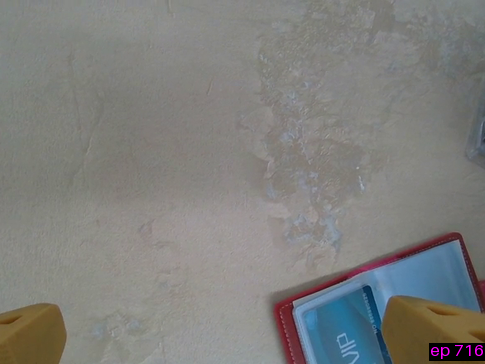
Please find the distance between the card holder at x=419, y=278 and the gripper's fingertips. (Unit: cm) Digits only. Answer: 19.6
